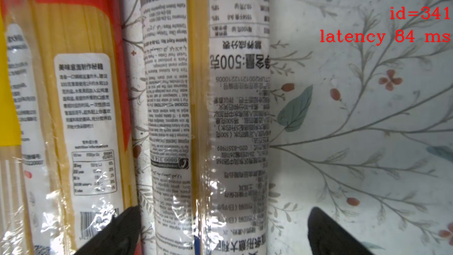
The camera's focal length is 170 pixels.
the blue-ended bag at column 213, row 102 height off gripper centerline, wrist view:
49 mm up
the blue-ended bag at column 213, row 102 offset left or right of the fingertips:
5 mm to the left
